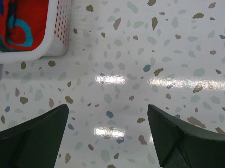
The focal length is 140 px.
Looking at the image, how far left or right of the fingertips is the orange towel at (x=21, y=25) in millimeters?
180 left
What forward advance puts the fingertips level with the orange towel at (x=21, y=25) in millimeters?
195
